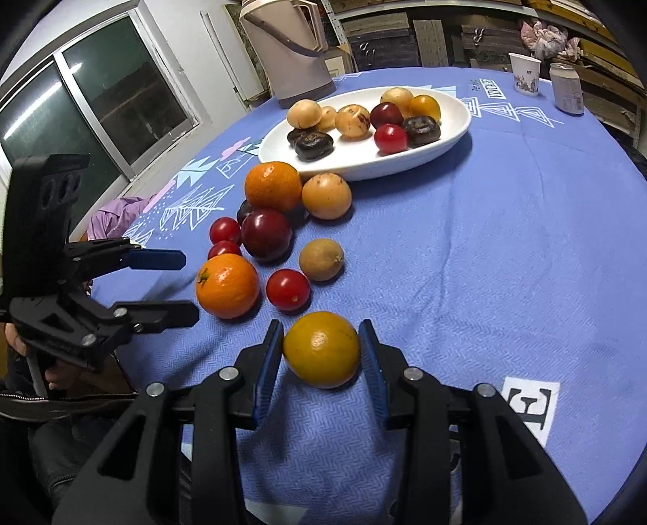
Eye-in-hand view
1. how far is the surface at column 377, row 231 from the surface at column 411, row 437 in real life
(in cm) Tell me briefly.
Just about 14.6 cm.
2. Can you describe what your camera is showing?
Black gripper jaws are on either side of a round yellow fruit on a blue tablecloth, with more round fruits and an oval white plate of produce beyond it.
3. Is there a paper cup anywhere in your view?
Yes, near the back of the table.
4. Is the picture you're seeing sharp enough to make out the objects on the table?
Yes, it's clear and well lit.
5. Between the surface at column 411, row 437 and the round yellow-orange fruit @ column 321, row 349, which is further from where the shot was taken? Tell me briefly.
The round yellow-orange fruit @ column 321, row 349 is more distant.
